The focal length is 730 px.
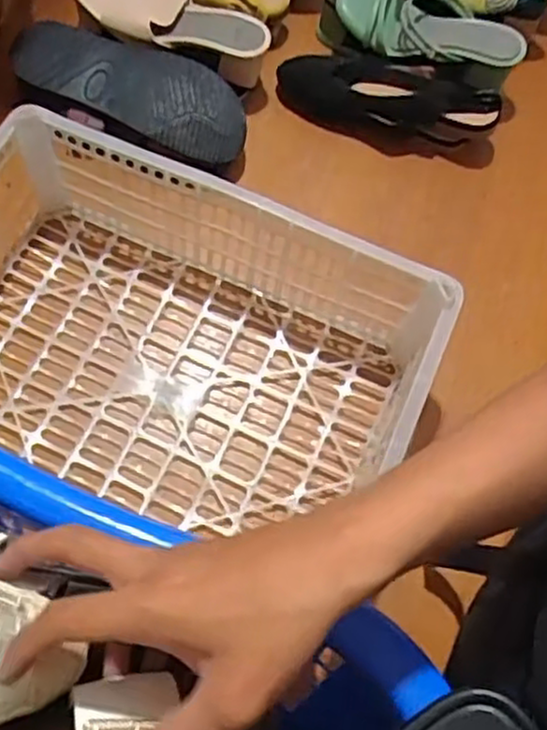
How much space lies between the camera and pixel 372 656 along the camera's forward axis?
42.5 cm

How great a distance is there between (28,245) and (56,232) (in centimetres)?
3.3

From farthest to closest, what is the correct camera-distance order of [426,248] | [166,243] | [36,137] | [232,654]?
[426,248] → [166,243] → [36,137] → [232,654]

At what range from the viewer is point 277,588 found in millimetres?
329

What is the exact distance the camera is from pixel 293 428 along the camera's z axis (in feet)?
2.295

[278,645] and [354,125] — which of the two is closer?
[278,645]

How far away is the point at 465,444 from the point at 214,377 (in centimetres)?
37.3

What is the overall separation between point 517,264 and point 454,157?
140 millimetres

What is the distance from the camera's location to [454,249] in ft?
2.710

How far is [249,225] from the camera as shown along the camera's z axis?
0.667 metres

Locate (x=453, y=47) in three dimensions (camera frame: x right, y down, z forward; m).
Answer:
(0.200, -0.355, 0.810)

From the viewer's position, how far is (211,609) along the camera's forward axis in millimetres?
323

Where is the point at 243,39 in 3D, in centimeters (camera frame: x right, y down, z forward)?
(-3.3, -35.3, 77.4)

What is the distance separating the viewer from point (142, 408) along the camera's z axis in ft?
2.274

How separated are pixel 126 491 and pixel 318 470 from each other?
17.8cm

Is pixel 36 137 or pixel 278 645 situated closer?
pixel 278 645

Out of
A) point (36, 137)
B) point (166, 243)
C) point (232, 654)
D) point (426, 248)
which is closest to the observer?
point (232, 654)

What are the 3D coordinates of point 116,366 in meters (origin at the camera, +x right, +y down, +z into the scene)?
(-0.155, 0.002, 0.708)

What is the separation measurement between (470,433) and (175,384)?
38.0 cm

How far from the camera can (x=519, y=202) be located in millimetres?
839

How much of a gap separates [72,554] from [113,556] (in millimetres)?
21

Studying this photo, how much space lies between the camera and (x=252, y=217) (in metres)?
0.656

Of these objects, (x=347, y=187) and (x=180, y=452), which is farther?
(x=347, y=187)
